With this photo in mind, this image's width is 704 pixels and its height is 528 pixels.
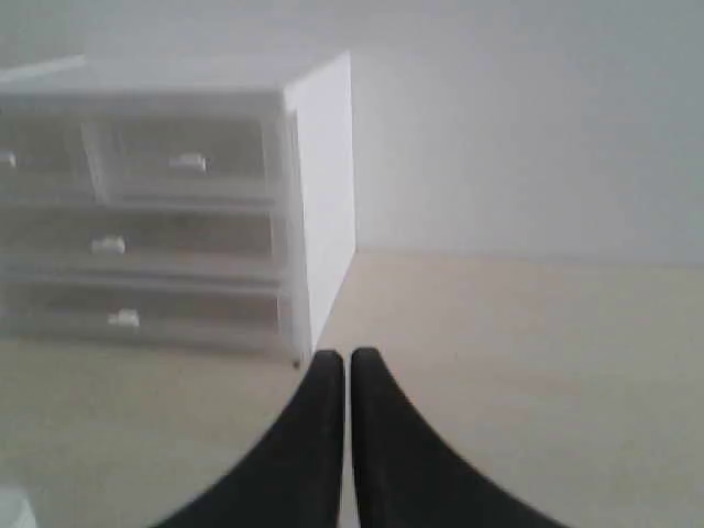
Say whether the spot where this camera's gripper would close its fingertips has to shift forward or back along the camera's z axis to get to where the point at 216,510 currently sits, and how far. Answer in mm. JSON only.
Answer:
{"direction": "back", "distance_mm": 58}

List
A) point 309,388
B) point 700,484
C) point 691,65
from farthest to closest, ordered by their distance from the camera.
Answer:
1. point 691,65
2. point 700,484
3. point 309,388

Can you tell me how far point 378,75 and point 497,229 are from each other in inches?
9.19

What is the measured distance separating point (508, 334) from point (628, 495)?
188 mm

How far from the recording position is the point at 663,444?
0.388m

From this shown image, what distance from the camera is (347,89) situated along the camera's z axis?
612mm

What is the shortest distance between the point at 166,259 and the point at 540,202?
1.388 feet

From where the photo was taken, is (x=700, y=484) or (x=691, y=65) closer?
(x=700, y=484)

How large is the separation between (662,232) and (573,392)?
28.9 cm

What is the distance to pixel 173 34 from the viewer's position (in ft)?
2.107

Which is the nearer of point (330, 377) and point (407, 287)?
point (330, 377)

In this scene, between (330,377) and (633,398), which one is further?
(633,398)

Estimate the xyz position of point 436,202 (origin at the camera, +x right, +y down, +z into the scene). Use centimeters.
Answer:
(10.5, -4.6, 66.6)

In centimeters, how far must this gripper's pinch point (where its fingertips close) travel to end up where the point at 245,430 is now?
32.8

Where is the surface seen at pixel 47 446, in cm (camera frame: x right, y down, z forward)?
(-22.7, 15.4, 41.1)

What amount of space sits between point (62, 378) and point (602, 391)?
461 millimetres

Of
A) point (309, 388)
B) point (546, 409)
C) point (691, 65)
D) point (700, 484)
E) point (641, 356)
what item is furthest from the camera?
point (691, 65)

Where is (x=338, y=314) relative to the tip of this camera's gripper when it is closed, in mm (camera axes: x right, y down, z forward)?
(-12, 45, 446)

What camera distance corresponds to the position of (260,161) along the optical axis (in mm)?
437

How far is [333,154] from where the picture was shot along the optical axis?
0.560 m

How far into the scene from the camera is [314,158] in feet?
1.586

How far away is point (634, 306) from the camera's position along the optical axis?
0.561 meters

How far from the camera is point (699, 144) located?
0.584 metres

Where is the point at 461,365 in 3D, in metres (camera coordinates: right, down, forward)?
(0.098, 0.111, 0.480)

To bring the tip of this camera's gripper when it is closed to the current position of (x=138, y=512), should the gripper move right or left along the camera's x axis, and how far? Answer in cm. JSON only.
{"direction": "left", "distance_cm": 13.7}

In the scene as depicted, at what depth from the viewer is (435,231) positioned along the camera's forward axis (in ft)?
2.235

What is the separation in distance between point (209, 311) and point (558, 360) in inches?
12.46
